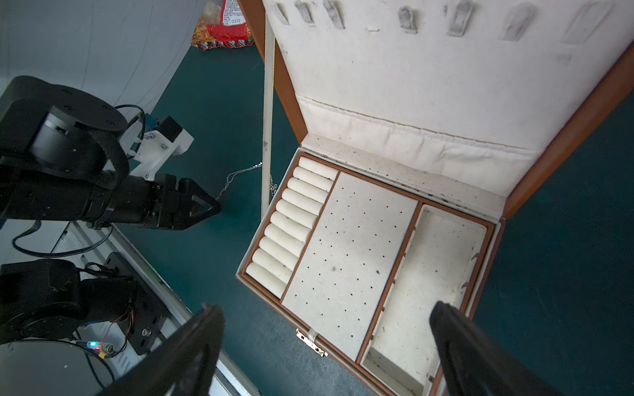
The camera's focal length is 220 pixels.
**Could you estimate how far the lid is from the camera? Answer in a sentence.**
It's about 165 millimetres away.

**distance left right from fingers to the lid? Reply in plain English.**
96 millimetres to the right to line up with the lid.

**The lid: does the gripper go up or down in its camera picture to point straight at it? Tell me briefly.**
Up, in the camera frame.

